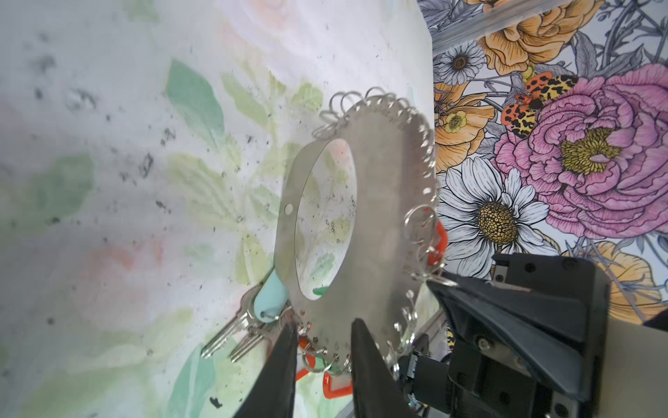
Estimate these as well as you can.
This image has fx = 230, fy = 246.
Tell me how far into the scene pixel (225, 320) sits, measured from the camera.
16.1 cm
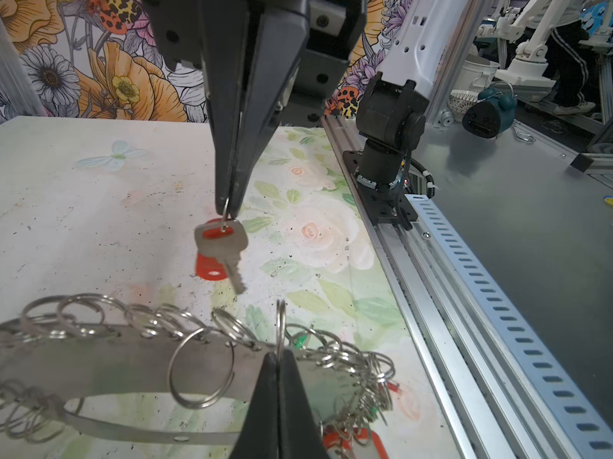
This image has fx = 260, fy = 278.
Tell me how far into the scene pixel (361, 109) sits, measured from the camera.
37.4 cm
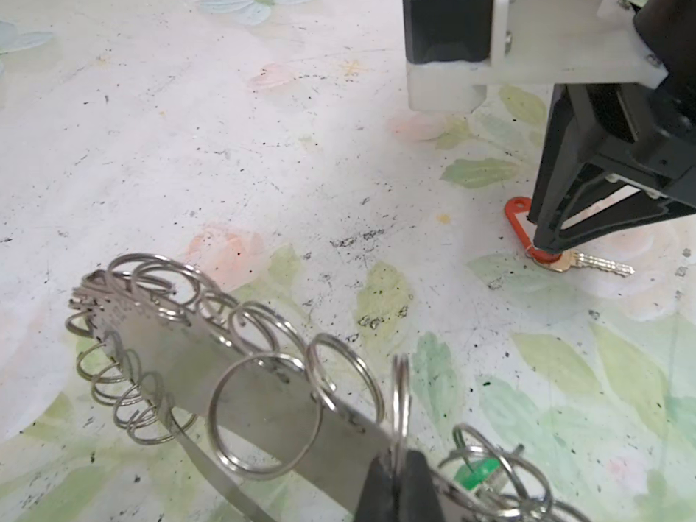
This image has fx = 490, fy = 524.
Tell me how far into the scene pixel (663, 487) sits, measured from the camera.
19.7 cm
